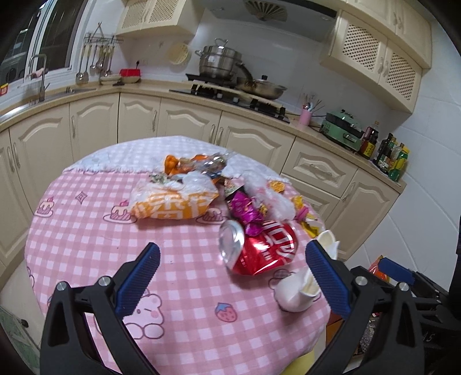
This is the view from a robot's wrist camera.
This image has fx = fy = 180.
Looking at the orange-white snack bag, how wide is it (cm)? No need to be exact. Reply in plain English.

Close to 6 centimeters.

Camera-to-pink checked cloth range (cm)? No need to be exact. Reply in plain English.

The camera is 17 centimeters from the pink checked cloth.

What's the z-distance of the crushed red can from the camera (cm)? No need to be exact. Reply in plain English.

The crushed red can sits about 21 centimeters away.

